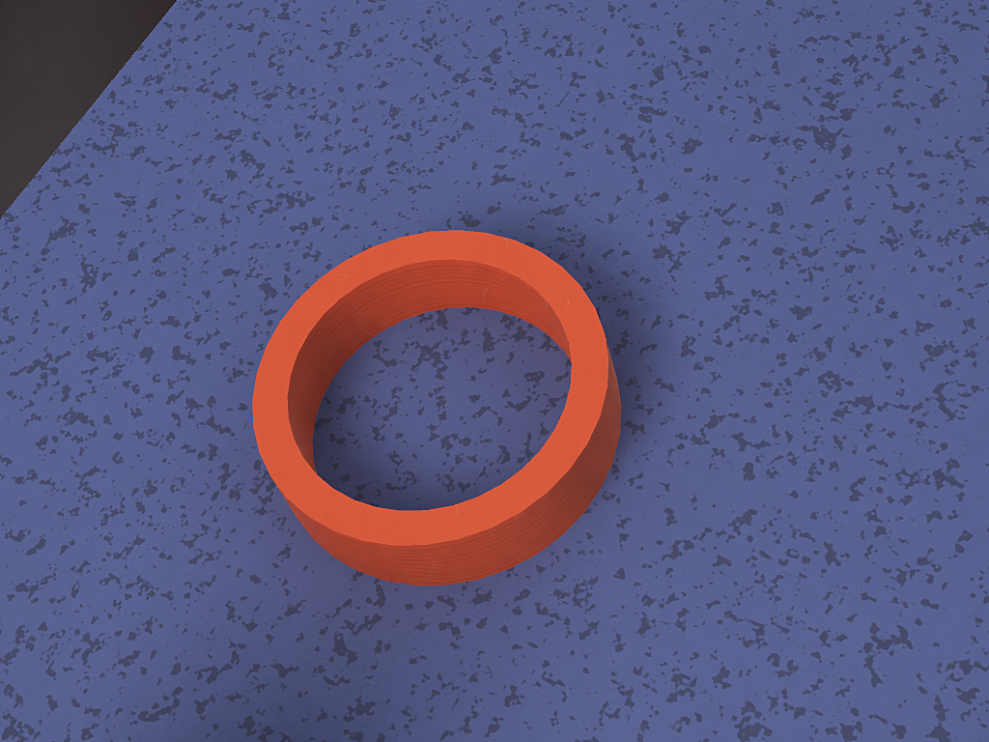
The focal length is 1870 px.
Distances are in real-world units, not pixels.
distance point column 522, row 265 to point column 522, row 506 = 2.9 inches
est. distance point column 459, row 533 to point column 195, row 254 = 5.7 inches
lens-to-point column 630, row 539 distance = 18.8 inches
sensor-to-point column 522, row 265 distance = 19.7 inches
point-to-point distance point column 471, row 536–point column 301, row 3 = 8.6 inches
depth of point column 301, row 3 = 23.6 inches
closer one (point column 195, row 254, point column 522, row 506) = Point column 522, row 506
point column 459, row 533 z distance from camera = 18.2 inches
